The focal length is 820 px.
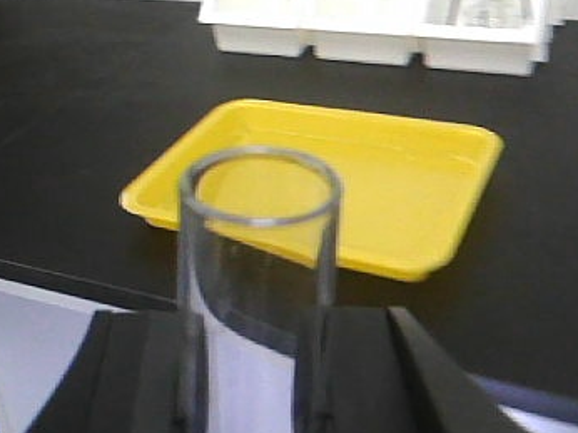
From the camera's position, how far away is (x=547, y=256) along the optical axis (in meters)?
0.740

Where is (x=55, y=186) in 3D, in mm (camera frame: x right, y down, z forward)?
(-262, -33, 926)

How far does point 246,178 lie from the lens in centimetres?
10.4

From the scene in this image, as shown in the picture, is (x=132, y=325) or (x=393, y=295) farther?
(x=393, y=295)

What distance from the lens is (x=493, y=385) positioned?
618mm

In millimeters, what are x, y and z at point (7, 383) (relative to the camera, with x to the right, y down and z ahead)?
(-343, 203, 1019)

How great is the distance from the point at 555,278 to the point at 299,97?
0.452 m

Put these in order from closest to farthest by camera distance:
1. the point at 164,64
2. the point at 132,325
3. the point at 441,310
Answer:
the point at 132,325 < the point at 441,310 < the point at 164,64

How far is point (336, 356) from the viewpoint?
10.8cm

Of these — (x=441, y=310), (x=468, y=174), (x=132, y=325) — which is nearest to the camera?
(x=132, y=325)

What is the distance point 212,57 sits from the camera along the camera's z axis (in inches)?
47.69

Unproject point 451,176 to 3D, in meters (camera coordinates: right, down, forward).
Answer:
(0.168, -0.042, 0.865)

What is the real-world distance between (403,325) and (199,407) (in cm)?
2.9

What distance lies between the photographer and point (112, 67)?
1209 millimetres

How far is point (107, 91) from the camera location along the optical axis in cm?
113.8

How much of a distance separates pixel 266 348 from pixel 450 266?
25.42 inches

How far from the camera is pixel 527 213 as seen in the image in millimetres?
799

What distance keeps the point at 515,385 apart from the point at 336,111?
0.418 m

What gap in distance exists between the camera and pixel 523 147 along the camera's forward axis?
35.61 inches

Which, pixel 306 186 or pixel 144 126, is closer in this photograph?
pixel 306 186

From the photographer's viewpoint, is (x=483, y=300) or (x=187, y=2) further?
(x=187, y=2)

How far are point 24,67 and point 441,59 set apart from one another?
625 mm
